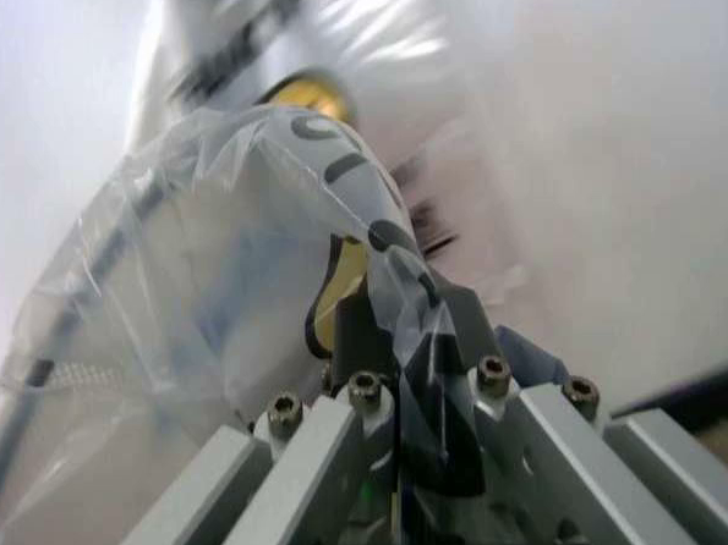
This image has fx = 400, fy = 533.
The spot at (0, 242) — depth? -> 48.8 cm.
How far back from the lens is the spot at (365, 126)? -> 36.1 cm.
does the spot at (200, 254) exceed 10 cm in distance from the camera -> Yes.
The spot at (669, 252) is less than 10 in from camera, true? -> No.
